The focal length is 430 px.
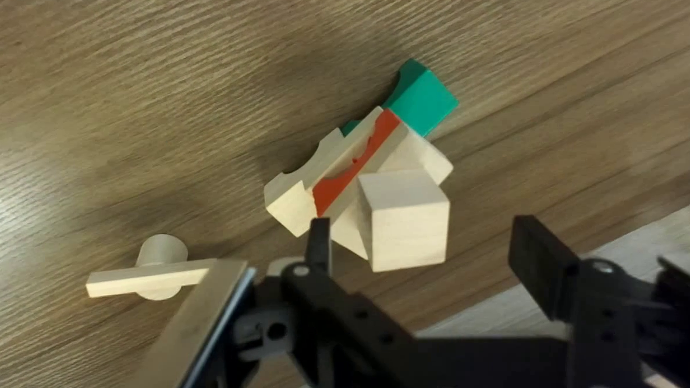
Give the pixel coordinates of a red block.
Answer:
(354, 169)

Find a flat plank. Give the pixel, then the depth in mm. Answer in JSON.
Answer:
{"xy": [149, 278], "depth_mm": 240}

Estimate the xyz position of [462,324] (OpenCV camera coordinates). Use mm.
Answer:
(106, 117, 383)

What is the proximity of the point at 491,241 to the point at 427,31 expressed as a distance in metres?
0.175

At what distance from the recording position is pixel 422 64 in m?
0.239

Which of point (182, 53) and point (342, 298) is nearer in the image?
point (342, 298)

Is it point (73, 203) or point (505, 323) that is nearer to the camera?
point (73, 203)

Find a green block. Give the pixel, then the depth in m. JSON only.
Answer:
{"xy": [426, 100], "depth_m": 0.238}

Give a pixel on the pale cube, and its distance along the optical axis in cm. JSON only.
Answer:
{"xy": [410, 235], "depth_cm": 16.6}

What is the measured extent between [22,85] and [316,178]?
0.160 metres

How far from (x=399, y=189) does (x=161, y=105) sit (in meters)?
0.153

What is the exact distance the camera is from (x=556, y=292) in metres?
0.128

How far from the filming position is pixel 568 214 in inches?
13.40

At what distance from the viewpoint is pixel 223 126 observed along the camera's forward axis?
0.256 meters

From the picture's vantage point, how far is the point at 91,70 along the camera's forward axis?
22.9 centimetres

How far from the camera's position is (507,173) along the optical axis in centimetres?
31.0

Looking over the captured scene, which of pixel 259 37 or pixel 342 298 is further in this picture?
pixel 259 37

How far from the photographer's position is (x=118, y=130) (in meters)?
0.246

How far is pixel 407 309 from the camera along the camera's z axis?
359 mm

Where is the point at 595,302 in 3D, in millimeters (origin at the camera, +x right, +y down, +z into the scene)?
(56, 24, 95)

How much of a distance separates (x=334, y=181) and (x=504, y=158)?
14.7 cm
